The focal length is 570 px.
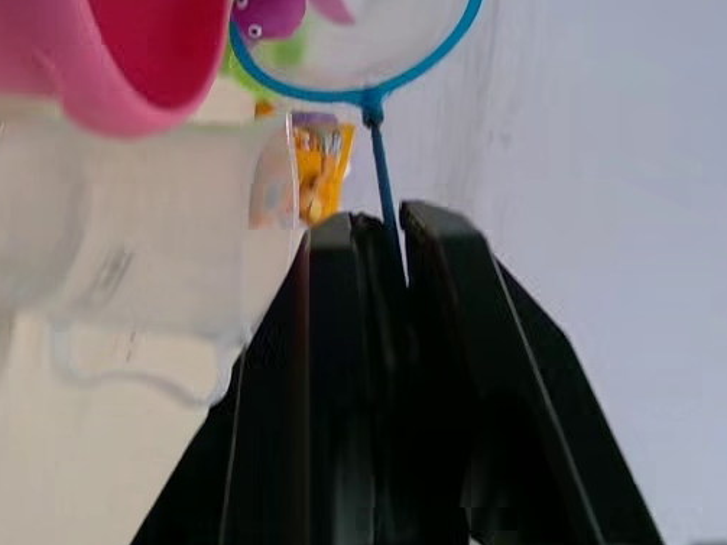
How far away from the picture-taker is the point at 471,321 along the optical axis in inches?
2.53

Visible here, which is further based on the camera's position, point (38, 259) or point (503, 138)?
point (503, 138)

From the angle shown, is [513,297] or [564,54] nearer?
[513,297]

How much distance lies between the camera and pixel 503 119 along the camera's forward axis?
73.3cm

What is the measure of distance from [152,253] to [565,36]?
0.67m

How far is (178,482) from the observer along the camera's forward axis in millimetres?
67

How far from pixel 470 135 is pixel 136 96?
24.90 inches

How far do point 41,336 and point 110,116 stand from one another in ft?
0.54

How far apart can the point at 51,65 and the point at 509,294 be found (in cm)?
11.7

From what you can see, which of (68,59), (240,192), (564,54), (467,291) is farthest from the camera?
(564,54)

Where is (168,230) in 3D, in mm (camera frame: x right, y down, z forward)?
(-71, -15, 203)

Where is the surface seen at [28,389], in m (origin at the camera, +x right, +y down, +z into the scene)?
(-0.163, 0.057, 0.267)

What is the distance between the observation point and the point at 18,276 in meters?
0.21

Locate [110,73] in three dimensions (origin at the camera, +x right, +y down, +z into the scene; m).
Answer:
(-0.062, -0.049, 0.134)

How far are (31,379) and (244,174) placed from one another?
0.16m

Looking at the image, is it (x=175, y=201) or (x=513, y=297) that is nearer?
(x=513, y=297)

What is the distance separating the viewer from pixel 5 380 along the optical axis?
25.2 cm

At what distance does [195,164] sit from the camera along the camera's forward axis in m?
0.20

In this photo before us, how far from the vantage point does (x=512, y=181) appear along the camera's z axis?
0.75 meters

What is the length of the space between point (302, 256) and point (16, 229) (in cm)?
18.2

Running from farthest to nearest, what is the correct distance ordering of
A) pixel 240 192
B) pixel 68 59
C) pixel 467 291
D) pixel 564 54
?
pixel 564 54 → pixel 240 192 → pixel 68 59 → pixel 467 291

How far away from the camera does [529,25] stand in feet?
2.33

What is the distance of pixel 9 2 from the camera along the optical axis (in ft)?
0.36
